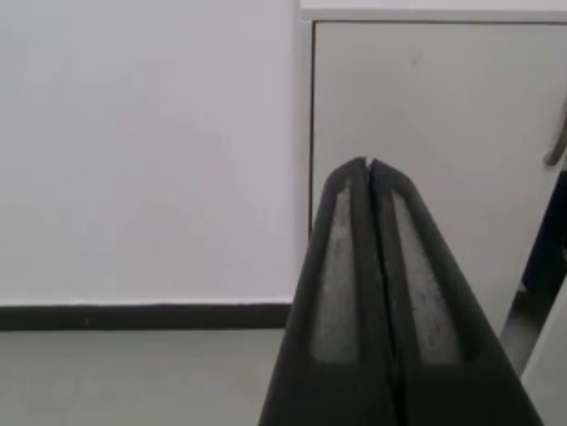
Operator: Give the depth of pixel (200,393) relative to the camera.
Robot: 1.186 m.
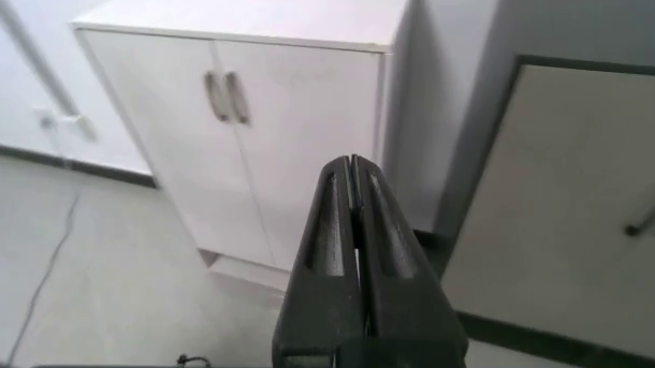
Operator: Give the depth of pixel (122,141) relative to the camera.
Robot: 1.344 m.
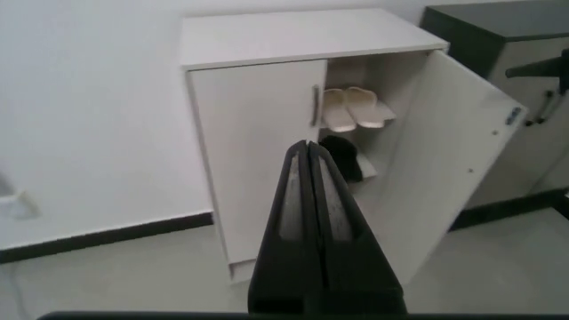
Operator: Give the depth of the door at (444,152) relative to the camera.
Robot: 0.712 m.
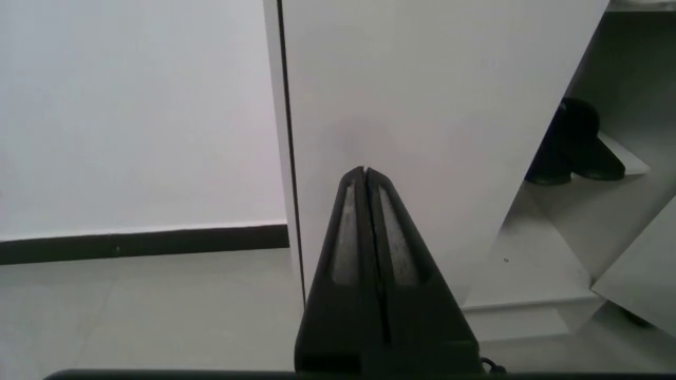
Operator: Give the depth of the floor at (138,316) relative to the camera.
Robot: 0.725 m.
